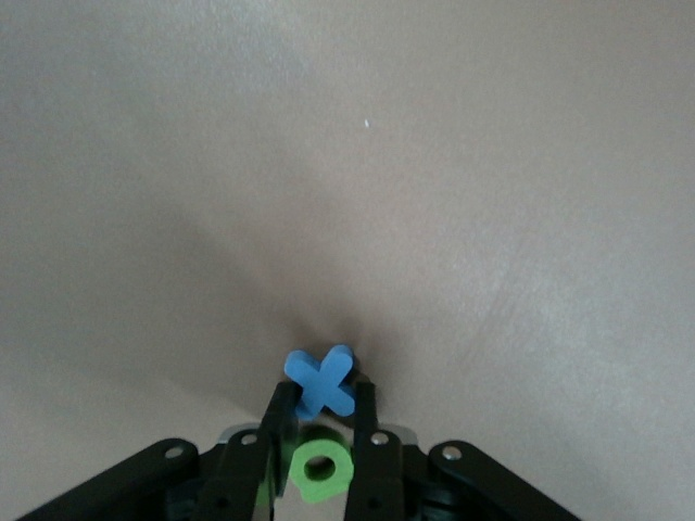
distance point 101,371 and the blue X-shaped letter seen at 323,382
0.082 m
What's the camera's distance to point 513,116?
0.140 m
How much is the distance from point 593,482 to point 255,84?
0.194 m
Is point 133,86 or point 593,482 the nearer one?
Point 133,86
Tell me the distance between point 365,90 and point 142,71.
0.073 m
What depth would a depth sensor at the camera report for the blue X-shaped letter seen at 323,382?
0.143 m
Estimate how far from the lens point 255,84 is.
0.137 m
